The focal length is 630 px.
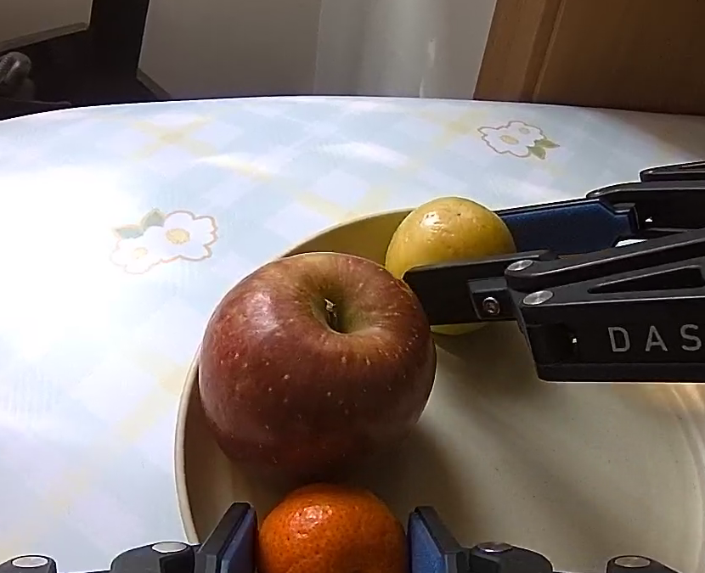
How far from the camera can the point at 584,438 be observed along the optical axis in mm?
205

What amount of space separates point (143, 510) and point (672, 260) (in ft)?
0.525

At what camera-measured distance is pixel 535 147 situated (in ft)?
1.115

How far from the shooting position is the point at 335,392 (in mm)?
149

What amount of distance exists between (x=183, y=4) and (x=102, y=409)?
0.830m

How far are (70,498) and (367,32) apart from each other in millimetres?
690

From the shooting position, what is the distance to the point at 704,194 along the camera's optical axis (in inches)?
7.00

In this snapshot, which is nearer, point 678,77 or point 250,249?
point 250,249

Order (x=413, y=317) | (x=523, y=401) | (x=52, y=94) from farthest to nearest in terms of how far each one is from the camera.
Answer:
(x=52, y=94), (x=523, y=401), (x=413, y=317)

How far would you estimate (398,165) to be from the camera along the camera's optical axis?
12.15 inches

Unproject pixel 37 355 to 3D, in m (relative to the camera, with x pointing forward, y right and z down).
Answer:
(0.207, -0.112, 0.022)

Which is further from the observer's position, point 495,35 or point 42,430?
point 495,35

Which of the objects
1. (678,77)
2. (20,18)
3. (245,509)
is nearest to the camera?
(245,509)

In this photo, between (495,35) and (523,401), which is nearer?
(523,401)

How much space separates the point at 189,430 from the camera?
0.165 metres

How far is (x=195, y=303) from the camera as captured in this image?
23.2cm

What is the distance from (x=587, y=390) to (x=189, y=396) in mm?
139

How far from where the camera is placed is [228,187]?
0.929 ft

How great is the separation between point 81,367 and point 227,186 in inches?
4.43

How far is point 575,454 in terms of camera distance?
7.88 inches

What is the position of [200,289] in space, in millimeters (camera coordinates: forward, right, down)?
(237, -58, 1)

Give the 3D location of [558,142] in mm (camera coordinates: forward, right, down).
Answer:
(348, 118, -85)

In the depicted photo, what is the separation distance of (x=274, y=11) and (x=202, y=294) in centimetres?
80.8
